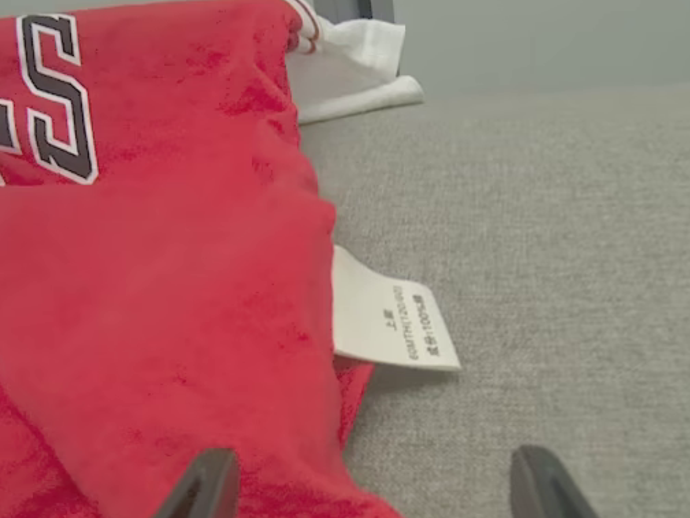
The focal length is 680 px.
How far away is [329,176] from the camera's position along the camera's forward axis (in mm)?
253

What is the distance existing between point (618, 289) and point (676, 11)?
1.624 feet

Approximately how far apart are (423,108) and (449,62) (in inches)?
13.60

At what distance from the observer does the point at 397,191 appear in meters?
0.232

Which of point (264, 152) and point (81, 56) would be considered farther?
point (81, 56)

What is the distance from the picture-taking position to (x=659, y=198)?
0.672 feet

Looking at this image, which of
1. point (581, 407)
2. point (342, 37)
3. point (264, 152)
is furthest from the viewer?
point (342, 37)

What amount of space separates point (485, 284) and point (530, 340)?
0.026 meters

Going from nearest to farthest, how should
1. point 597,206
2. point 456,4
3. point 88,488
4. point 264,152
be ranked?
point 88,488 < point 597,206 < point 264,152 < point 456,4

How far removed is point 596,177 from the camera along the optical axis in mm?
222

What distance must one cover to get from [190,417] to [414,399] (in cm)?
5.1

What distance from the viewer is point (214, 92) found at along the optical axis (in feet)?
0.908

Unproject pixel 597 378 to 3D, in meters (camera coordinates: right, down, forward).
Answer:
(0.055, 0.025, 0.143)

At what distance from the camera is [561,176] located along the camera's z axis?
22.7 cm

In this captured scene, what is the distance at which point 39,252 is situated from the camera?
160 mm

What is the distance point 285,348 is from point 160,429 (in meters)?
0.027

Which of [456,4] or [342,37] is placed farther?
[456,4]

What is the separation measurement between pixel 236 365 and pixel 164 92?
179mm

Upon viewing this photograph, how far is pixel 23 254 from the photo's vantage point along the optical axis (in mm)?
159

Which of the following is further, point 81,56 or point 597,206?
point 81,56

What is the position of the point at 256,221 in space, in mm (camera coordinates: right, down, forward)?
(-20, -8, 155)

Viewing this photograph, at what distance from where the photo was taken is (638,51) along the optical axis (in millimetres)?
598

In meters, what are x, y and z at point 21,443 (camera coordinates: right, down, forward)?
(-0.064, 0.036, 0.130)
